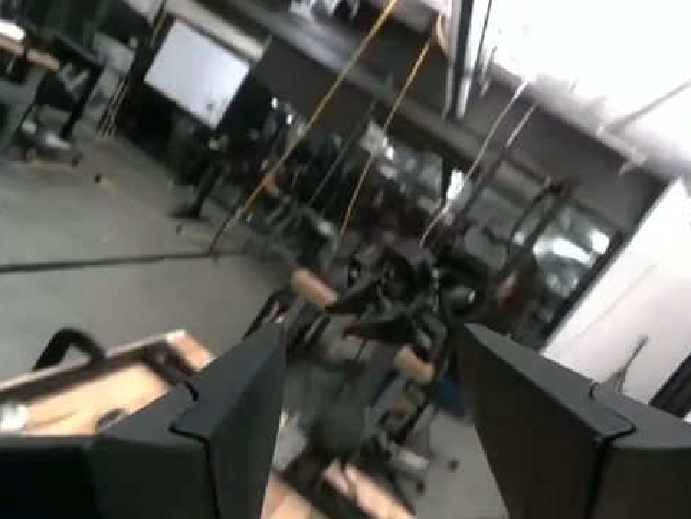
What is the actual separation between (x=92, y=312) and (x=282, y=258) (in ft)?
10.345

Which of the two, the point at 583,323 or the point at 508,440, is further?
the point at 583,323

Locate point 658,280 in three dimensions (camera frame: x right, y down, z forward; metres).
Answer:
(3.031, 0.203, 4.582)

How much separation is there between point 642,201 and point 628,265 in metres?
0.659

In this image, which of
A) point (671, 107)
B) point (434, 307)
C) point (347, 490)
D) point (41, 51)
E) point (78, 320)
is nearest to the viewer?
point (434, 307)

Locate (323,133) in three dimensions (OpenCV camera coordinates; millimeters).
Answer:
(-245, -1350, 5009)

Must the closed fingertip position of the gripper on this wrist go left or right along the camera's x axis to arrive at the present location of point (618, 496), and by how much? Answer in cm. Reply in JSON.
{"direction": "right", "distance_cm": 2.7}

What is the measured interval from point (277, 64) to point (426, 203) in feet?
7.230

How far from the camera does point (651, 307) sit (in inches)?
181.38

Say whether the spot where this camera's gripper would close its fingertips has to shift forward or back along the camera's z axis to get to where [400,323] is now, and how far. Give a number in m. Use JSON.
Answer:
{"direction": "forward", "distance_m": 0.460}

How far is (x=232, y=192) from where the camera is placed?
5394 millimetres

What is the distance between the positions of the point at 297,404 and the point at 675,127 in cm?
371.5

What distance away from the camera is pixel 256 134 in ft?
15.884

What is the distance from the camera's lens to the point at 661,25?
297.7 cm

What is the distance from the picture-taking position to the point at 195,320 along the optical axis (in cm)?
309.9

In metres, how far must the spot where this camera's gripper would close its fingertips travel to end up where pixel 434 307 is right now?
0.484

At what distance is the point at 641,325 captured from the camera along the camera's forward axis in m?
4.632

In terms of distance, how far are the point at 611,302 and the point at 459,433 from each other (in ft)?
6.851

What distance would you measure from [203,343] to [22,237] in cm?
123.5

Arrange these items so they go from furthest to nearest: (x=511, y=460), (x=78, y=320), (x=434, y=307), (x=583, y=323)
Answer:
(x=583, y=323)
(x=78, y=320)
(x=434, y=307)
(x=511, y=460)

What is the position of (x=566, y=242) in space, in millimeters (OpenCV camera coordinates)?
(2257, -169, 4835)

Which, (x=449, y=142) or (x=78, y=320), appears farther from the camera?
(x=449, y=142)

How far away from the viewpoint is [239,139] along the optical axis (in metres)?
4.803

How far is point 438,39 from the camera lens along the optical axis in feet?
15.683

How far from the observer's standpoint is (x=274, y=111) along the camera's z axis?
16.264 ft

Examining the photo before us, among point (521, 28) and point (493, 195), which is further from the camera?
point (493, 195)

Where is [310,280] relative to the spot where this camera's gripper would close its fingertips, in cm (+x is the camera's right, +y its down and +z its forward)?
(-17.7, 8.0, 211.5)
